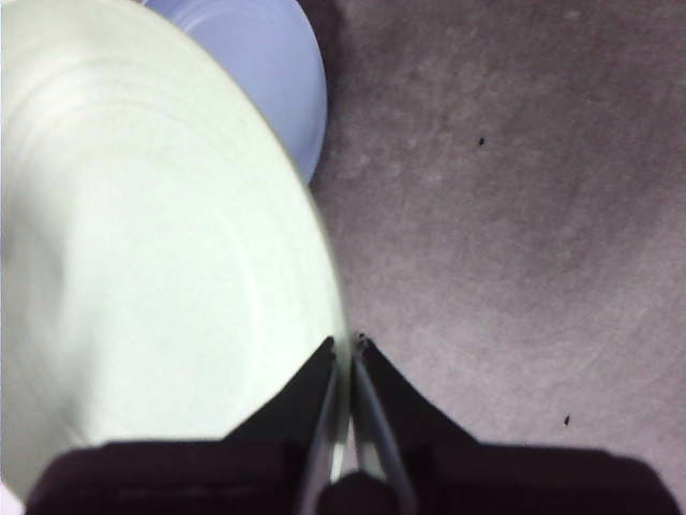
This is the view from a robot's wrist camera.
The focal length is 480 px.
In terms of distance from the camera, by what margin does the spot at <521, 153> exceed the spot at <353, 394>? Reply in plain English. How much farther the spot at <521, 153> is than the spot at <353, 394> from the camera: 16.1 centimeters.
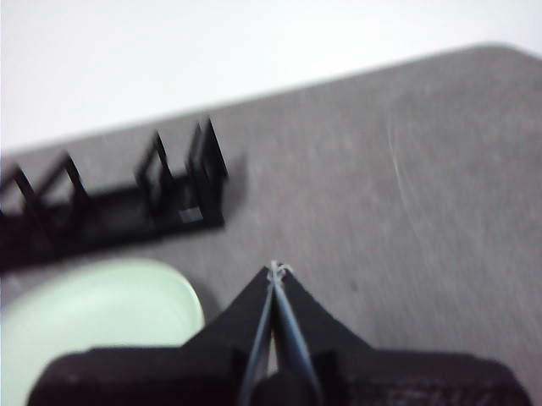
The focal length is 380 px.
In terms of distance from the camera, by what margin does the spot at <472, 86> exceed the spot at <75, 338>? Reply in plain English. How much farther the spot at <472, 86> is than the spot at <75, 338> from the camera: 26.5 centimeters.
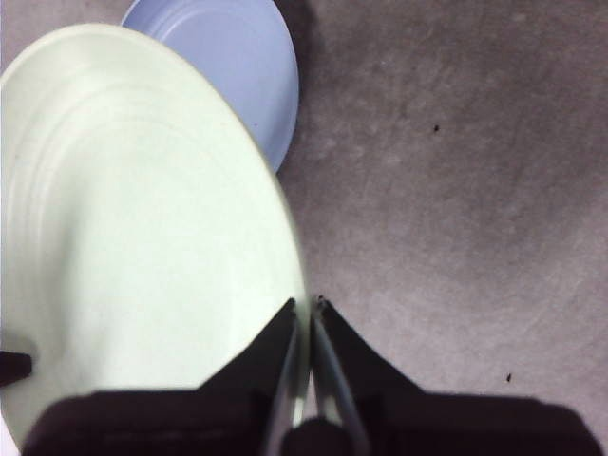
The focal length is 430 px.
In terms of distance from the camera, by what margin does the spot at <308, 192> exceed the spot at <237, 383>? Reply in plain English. How much farther the spot at <308, 192> is than the spot at <237, 383> from the camera: 24.7 centimeters.
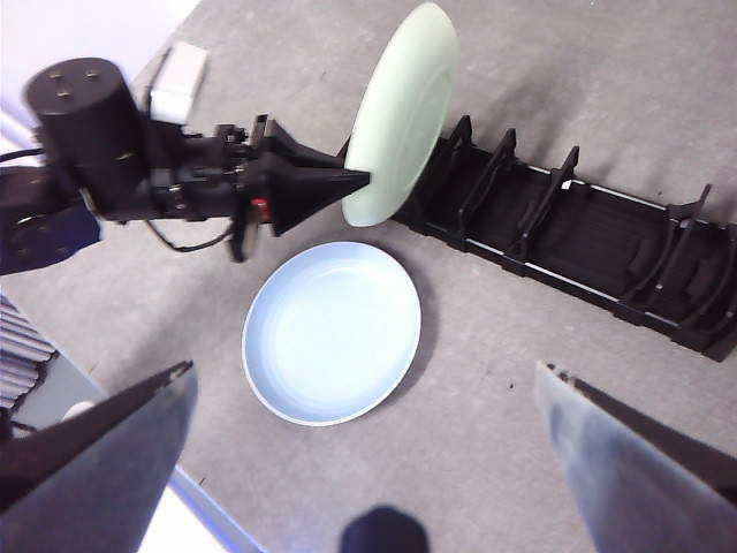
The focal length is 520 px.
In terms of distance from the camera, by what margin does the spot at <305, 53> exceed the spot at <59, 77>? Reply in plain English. How much farther the spot at <305, 53> is than the spot at <59, 77> from the camera: 42.7 centimeters.
